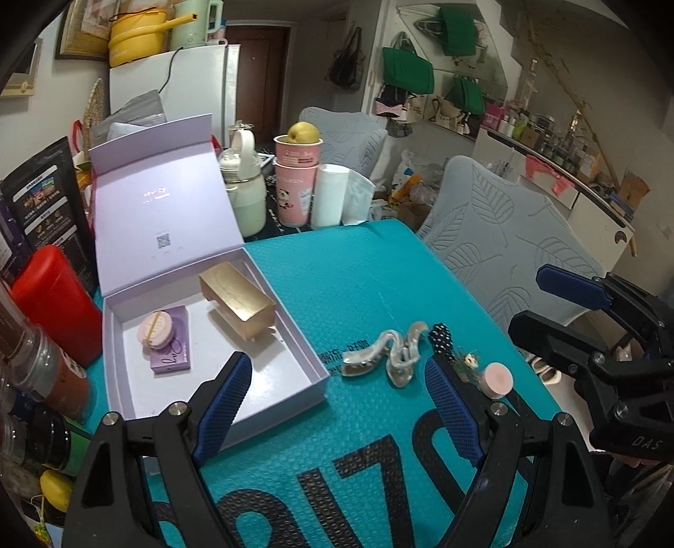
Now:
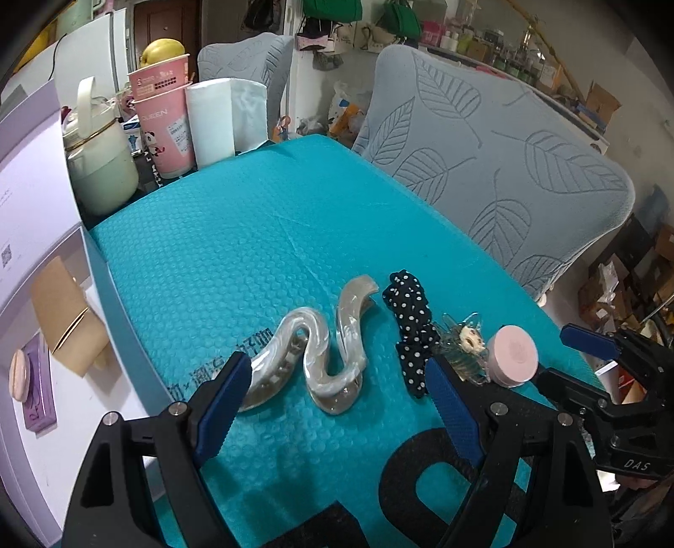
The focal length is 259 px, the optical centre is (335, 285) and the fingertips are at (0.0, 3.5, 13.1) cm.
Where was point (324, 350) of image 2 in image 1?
[400, 351]
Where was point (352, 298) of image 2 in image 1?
[415, 330]
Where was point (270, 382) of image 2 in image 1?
[366, 365]
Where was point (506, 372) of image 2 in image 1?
[491, 388]
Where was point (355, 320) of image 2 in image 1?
[415, 341]
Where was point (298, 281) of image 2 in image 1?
[383, 318]
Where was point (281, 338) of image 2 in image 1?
[381, 342]
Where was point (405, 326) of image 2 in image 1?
[438, 350]
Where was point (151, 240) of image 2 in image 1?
[287, 271]
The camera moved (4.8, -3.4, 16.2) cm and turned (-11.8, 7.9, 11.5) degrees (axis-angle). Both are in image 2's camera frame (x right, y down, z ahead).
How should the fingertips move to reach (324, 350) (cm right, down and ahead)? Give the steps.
In image 1: (400, 351)
Lens distortion: small
Without the rotation = (400, 351) rotated by (11.8, -7.9, -11.5) degrees = (368, 286)
Shift in y = 286 - 350 = -64 px
Pixels from centre = 286 - 285 = 1 px
Depth = (focal length × move down - pixels from centre × move ahead) / shift = (259 × (-3.4) - 1 × 16.2) / (-64) = (-880.6 - 16.2) / (-64) = -896.8 / (-64) = 14.0 cm
Right of the camera = (x - centre x) × depth / focal length = (324 - 335) × 14.0 / 259 = -0.6 cm
Down from the camera = (y - centre y) × depth / focal length = (350 - 285) × 14.0 / 259 = 3.5 cm
From the fingertips = (right, down, depth) - fingertips = (-0.6, 3.5, 14.0) - (0.0, 3.5, 13.1) = (-0.6, 0.0, 0.9) cm
Would closing now pinch that exact spot? maybe
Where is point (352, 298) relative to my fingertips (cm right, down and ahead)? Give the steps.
In image 1: (415, 330)
Lens distortion: too large to triangulate
Depth ≈ 16.4 cm
Right of the camera = (x - centre x) × depth / focal length = (352 - 335) × 16.4 / 259 = 1.1 cm
Down from the camera = (y - centre y) × depth / focal length = (298 - 285) × 16.4 / 259 = 0.8 cm
From the fingertips = (right, down, depth) - fingertips = (1.1, 0.8, 16.4) - (0.0, 3.5, 13.1) = (1.1, -2.7, 3.3) cm
Would closing now pinch that exact spot? no
